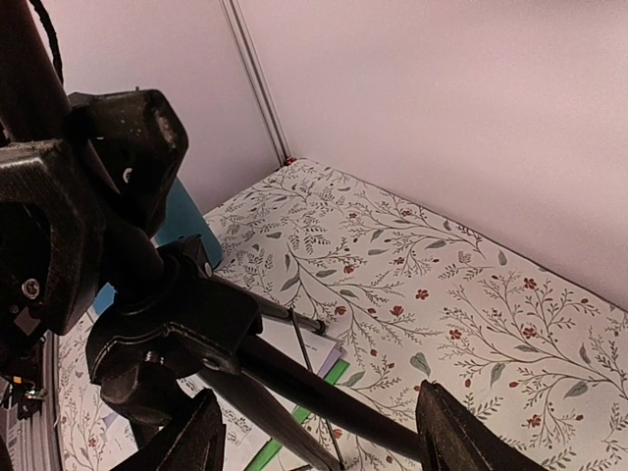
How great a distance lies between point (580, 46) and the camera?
21.1 cm

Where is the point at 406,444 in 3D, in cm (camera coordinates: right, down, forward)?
(4.0, 9.3, 12.3)

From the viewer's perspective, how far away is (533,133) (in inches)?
12.30

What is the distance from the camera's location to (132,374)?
71mm

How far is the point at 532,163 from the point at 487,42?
0.150 meters

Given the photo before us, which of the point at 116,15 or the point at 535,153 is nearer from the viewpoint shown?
the point at 535,153

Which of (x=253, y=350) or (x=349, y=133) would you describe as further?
(x=349, y=133)

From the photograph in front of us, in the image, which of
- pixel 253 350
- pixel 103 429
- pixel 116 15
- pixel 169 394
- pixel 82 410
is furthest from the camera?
pixel 116 15

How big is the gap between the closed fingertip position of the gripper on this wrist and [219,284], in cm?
4.8

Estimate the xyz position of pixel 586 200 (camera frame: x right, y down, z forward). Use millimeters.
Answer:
(307, -37, 292)

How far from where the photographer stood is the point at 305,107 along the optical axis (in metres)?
0.677

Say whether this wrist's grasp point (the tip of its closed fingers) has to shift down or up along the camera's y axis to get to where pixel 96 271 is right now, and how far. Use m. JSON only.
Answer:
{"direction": "up", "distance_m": 0.043}

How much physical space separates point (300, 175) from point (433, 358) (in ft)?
1.705

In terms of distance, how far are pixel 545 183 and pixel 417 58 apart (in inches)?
8.91

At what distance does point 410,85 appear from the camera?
16.66 inches

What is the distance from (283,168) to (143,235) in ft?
2.412

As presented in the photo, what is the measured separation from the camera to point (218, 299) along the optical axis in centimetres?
9.2

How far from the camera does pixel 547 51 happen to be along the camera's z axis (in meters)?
0.243

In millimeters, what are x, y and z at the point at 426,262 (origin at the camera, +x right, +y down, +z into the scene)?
(155, 40, 450)

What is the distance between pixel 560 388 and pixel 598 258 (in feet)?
0.549

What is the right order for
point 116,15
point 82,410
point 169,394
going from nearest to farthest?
point 169,394 → point 82,410 → point 116,15

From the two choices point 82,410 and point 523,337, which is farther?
point 82,410

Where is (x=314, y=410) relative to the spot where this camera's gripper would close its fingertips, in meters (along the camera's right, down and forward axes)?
(-0.002, 0.012, 0.016)

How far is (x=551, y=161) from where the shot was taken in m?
0.309

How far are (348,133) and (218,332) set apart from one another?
0.571 m

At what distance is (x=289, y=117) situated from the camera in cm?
75.3

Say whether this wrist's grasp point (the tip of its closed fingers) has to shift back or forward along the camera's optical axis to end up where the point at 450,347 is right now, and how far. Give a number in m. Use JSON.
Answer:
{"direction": "forward", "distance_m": 0.248}
